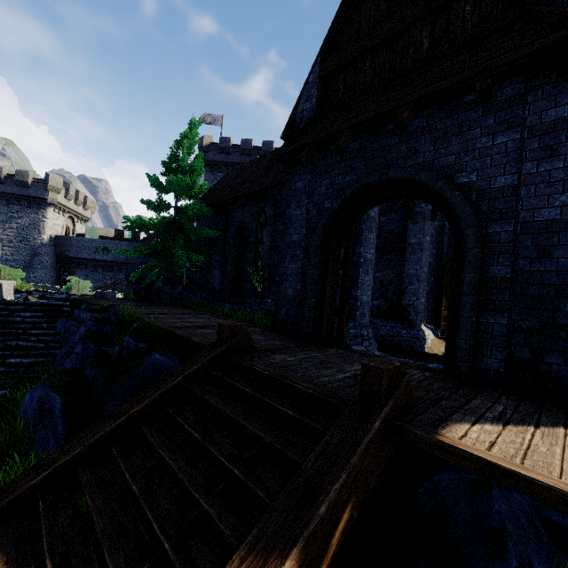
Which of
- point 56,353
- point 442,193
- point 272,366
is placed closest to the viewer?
point 272,366

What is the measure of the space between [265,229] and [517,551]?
40.5ft

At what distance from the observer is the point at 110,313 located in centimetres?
805

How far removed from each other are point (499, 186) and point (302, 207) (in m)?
4.35

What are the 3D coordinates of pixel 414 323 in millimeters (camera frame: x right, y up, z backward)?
(6147, -1855, -13336)

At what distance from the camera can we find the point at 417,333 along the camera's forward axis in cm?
1308

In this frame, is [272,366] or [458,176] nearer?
[272,366]

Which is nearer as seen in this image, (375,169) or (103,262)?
(375,169)

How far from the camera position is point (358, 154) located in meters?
6.61

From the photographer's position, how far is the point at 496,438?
109 inches

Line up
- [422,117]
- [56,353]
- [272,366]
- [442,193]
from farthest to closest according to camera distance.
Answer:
[56,353], [422,117], [442,193], [272,366]

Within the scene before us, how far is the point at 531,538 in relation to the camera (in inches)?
92.0

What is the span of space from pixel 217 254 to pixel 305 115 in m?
9.81

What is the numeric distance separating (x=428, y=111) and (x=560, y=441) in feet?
18.5

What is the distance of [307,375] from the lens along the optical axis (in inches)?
167

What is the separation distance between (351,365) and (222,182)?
16.3 m

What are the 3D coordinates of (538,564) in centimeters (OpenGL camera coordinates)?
(192, -212, -215)

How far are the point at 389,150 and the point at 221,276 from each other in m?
11.6

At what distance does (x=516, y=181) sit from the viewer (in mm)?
4469

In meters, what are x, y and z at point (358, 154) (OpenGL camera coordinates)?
(1.73, 3.01, -6.63)

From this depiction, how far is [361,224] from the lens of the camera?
386 inches

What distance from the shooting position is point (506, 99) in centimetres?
466

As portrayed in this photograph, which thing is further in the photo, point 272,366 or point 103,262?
point 103,262
